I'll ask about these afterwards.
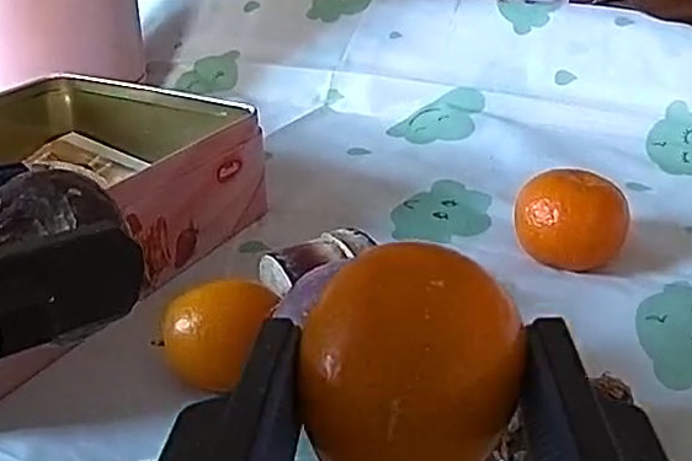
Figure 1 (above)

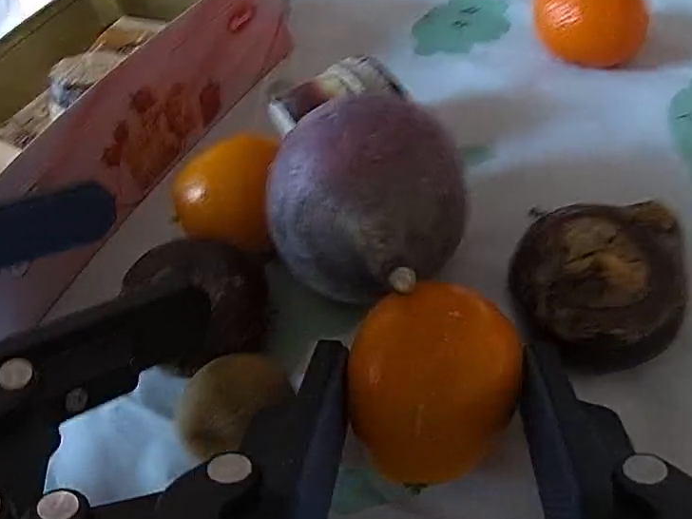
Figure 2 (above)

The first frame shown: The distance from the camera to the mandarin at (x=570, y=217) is 29.1 centimeters.
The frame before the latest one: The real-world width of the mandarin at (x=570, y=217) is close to 4.8 centimeters.
